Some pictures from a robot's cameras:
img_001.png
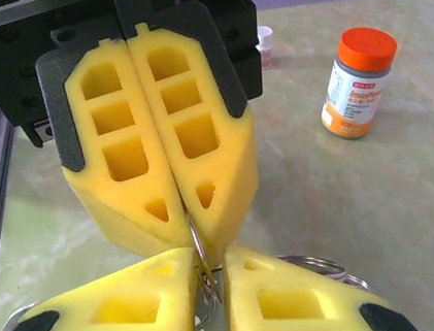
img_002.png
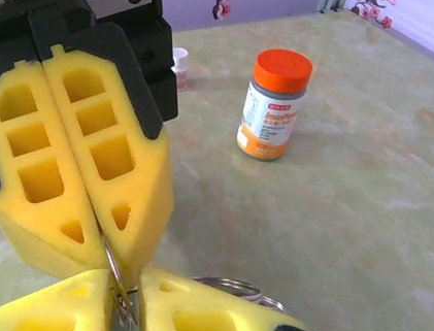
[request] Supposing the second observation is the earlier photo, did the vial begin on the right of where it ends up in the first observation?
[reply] no
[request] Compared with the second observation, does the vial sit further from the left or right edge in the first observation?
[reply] left
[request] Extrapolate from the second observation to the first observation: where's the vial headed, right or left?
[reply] right
